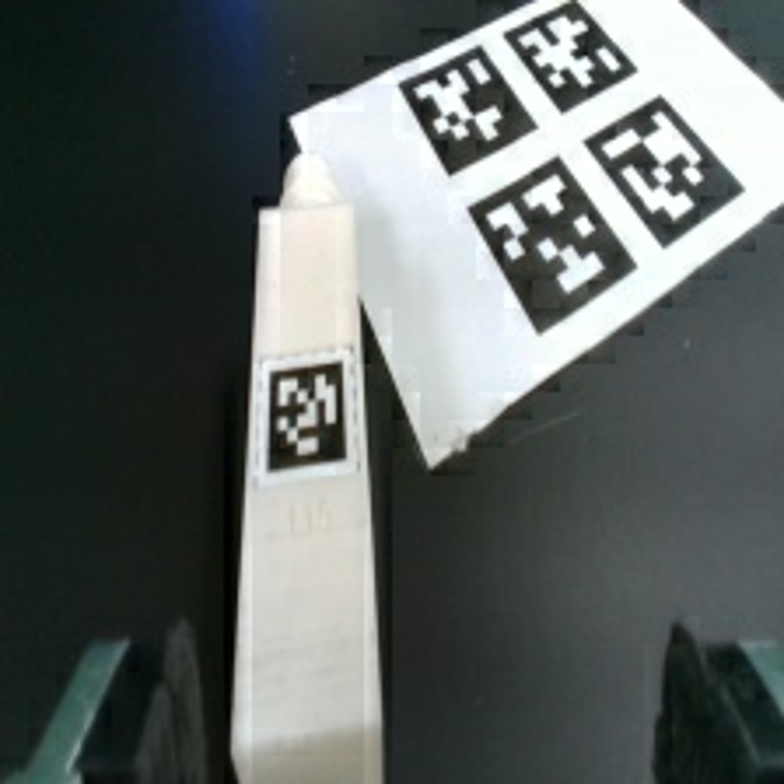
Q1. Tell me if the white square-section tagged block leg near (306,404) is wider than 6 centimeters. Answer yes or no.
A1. No

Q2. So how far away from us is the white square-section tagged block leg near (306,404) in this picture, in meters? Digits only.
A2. 0.146

